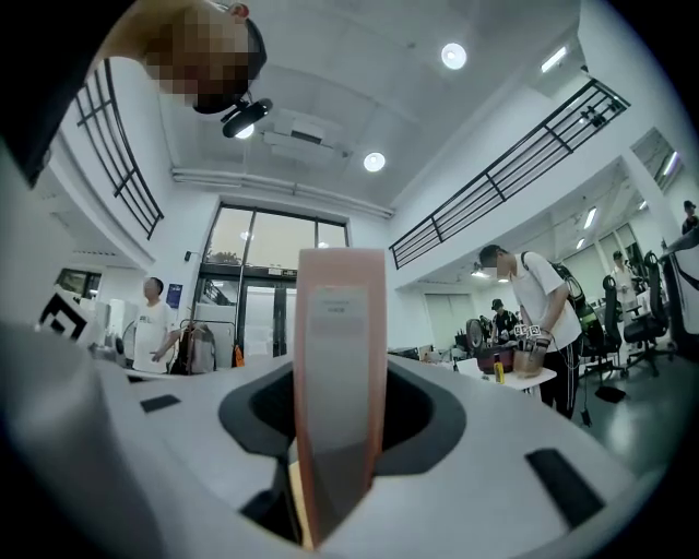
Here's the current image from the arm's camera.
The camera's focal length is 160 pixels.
<question>Find the distance between the spot at pixel (425,157) and the camera. In centimeters, please.</question>
<answer>328 cm</answer>
<question>I'm wondering how far the spot at pixel (220,179) is from the spot at pixel (425,157). In centimeters, please.</question>
<answer>482 cm</answer>
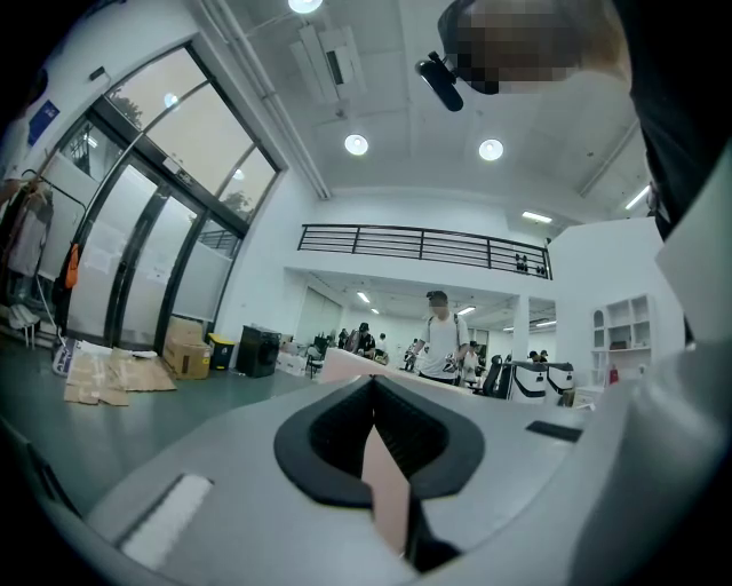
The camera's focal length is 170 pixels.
<question>Find the distance between the spot at pixel (516,397) and the camera. In centimeters, please.</question>
<answer>159 cm</answer>
<question>I'm wondering how far the spot at pixel (288,173) is from the spot at pixel (516,215). In centimeters, please.</question>
<answer>576 cm</answer>
